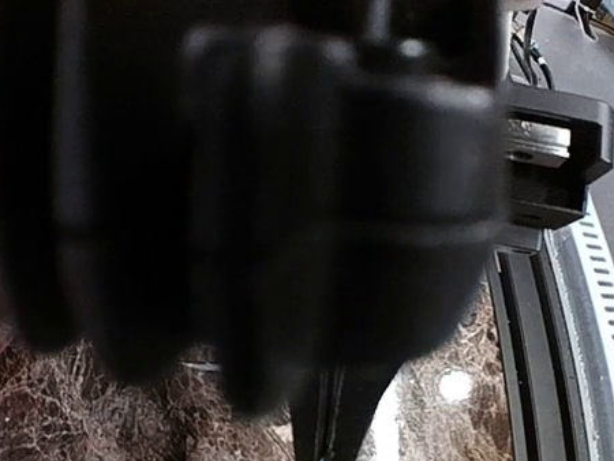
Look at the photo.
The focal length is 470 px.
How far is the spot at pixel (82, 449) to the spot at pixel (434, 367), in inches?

Approximately 7.5 inches

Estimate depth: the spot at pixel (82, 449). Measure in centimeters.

Approximately 18.8 centimeters

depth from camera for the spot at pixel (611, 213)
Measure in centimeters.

Approximately 34.6 centimeters

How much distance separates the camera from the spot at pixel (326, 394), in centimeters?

Approximately 9.9 centimeters

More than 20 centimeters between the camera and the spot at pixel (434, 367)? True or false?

True

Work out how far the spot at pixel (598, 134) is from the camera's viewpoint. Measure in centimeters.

Approximately 7.8 centimeters

